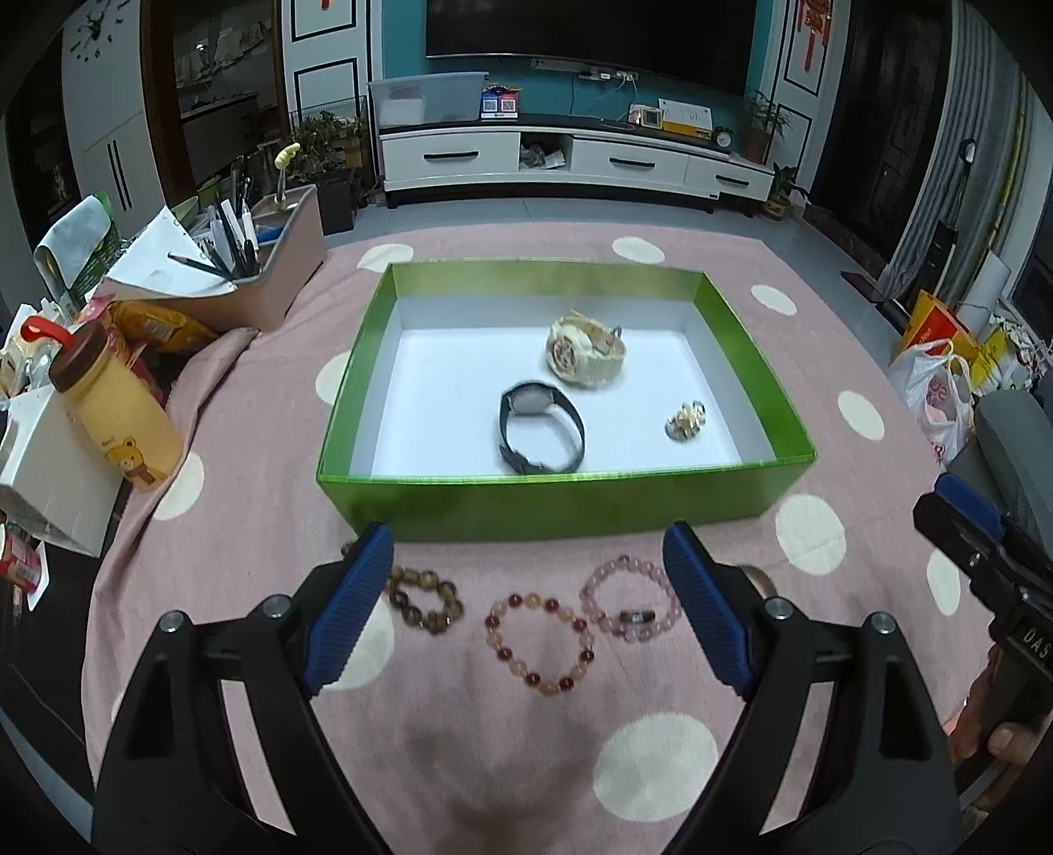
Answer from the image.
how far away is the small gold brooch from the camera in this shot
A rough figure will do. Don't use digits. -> twenty-eight centimetres
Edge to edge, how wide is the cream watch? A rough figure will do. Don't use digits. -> six centimetres
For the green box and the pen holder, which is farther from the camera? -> the pen holder
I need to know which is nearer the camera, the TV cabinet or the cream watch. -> the cream watch
